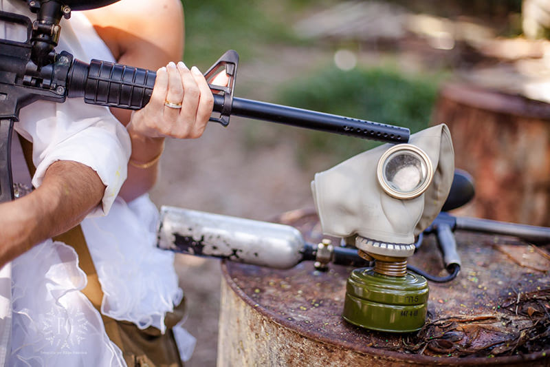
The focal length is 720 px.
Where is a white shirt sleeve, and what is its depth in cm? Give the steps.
Pixel: (78, 142)
Edge pixels: (21, 109), (126, 170)
Apparent span = √((126 − 21)² + (170 − 109)²) = 121 px
Real span ≈ 15.5 cm
Distance from the camera = focal length × real span / apparent span = 720 × 15.5 / 121 = 92.2 cm
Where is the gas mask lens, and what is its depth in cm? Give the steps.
Pixel: (404, 171)
Edge pixels: (377, 173), (432, 169)
Apparent span = √((432 − 377)² + (173 − 169)²) = 55 px
Real span ≈ 7.1 cm
Distance from the camera = focal length × real span / apparent span = 720 × 7.1 / 55 = 92.9 cm
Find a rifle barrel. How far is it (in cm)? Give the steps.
Pixel: (313, 120)
Edge pixels: (214, 102), (408, 137)
Apparent span = √((408 − 214)² + (137 − 102)²) = 197 px
Real span ≈ 25.6 cm
Distance from the camera = focal length × real span / apparent span = 720 × 25.6 / 197 = 93.6 cm
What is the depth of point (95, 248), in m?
1.041
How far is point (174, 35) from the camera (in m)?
1.106
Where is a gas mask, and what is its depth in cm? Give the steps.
Pixel: (388, 224)
Edge pixels: (373, 327), (398, 145)
Apparent span = √((398 − 373)² + (327 − 145)²) = 184 px
Real span ≈ 23.6 cm
Distance from the camera = focal length × real span / apparent span = 720 × 23.6 / 184 = 92.3 cm
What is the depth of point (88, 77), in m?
0.899
